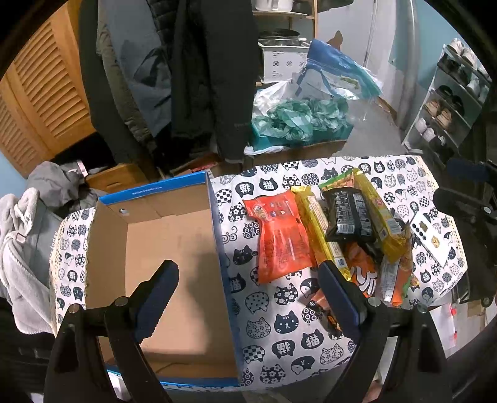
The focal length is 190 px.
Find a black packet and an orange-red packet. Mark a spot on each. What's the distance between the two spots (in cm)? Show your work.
Black packet: pixel (349, 214), depth ≈ 27.5 cm
Orange-red packet: pixel (281, 239), depth ≈ 29.5 cm
Difference in the image plane ≈ 11.8 cm
Depth difference = 29.5 - 27.5 = 2.0 cm
Straight-line distance = sqrt(difference in the image plane^2 + depth difference^2) = sqrt(11.8^2 + 2.0^2) = 12.0 cm
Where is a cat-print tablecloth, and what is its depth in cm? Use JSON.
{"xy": [273, 335], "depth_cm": 25.3}
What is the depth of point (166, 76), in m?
0.424
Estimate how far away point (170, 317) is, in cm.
28.0
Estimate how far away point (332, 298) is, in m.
0.085
